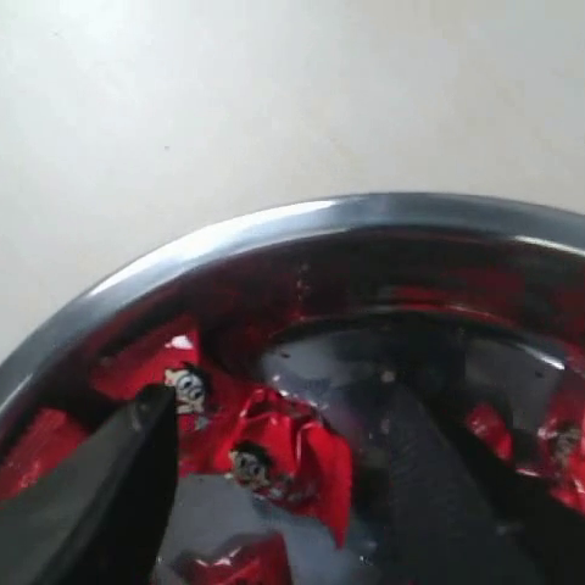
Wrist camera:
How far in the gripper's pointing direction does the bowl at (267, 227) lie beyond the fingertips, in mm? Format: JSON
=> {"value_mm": 13}
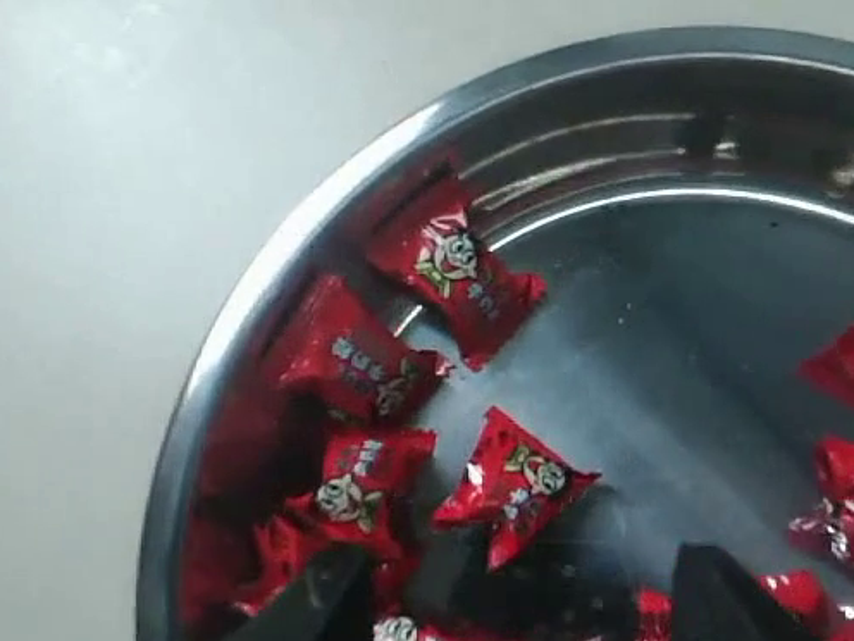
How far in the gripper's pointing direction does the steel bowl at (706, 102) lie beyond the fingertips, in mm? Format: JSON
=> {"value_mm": 106}
